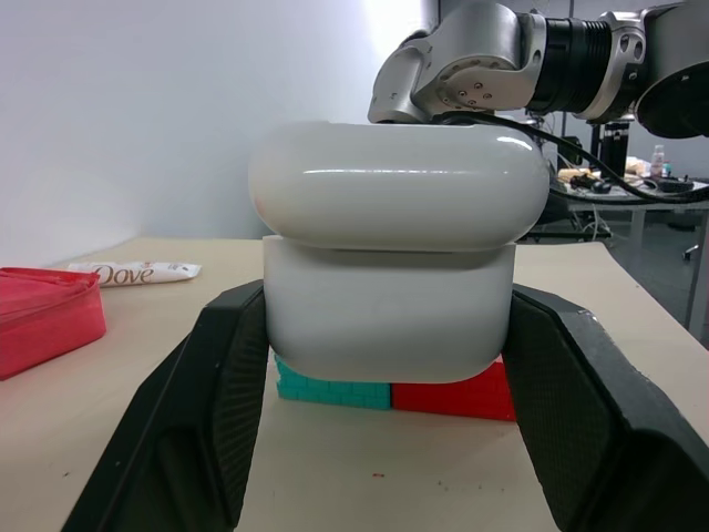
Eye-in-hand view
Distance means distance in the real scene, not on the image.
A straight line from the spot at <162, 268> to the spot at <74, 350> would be 184 mm long.
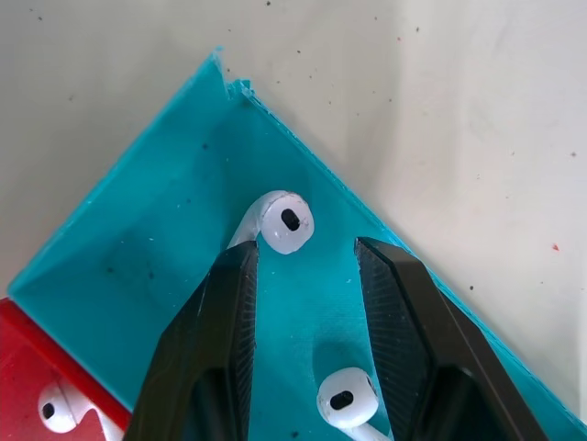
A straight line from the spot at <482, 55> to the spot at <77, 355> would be 159 mm long.
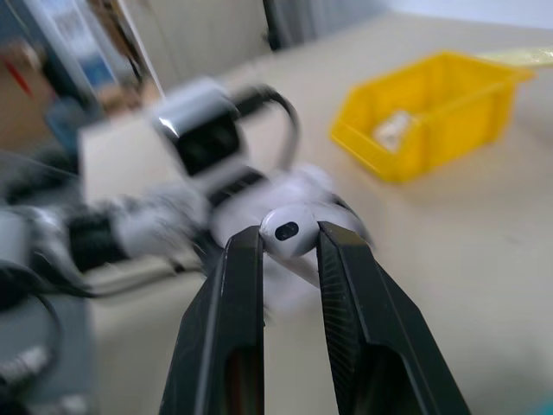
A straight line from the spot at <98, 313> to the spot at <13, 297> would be 93 mm long.
